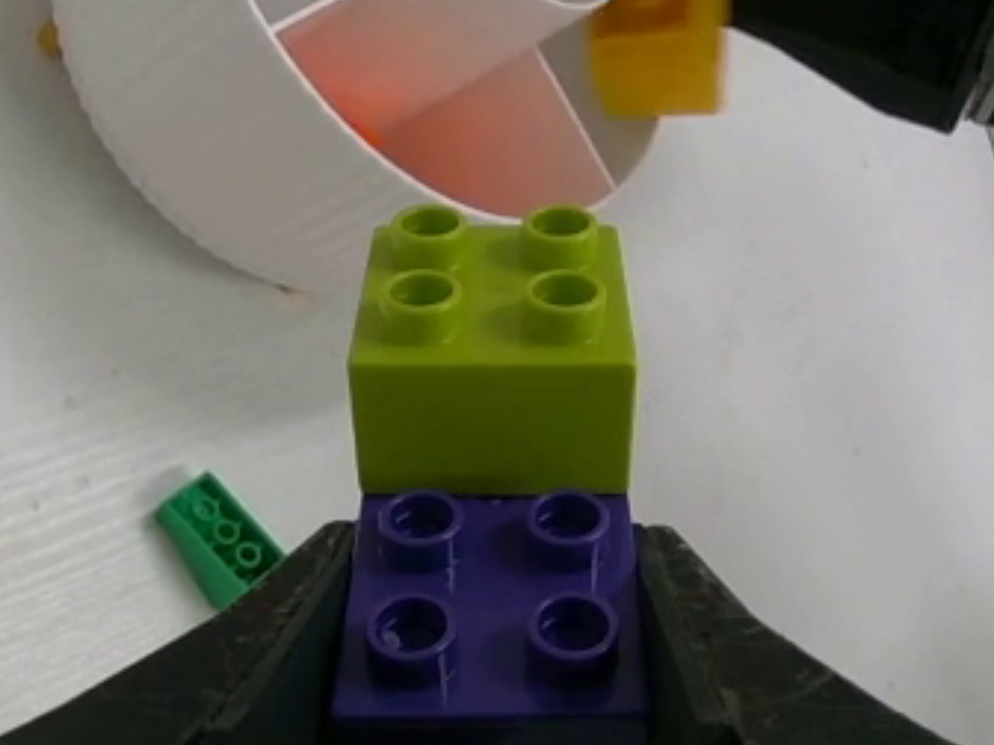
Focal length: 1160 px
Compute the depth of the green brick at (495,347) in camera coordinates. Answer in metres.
0.130

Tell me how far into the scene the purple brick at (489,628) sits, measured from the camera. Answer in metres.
0.120

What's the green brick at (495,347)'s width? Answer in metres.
0.032

